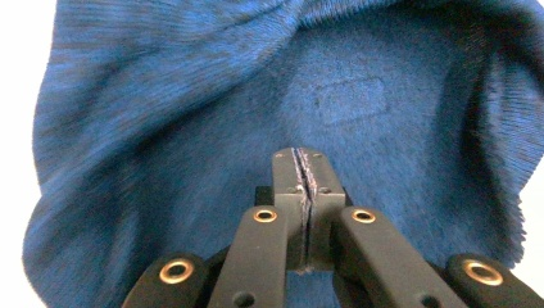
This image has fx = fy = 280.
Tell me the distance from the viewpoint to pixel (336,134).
13.1 centimetres.
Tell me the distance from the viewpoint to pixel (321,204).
7.7 centimetres.
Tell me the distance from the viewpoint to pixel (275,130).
12.9 centimetres.
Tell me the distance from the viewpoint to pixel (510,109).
13.7 centimetres.
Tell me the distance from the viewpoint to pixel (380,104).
13.6 centimetres.
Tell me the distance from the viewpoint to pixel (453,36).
14.6 centimetres.
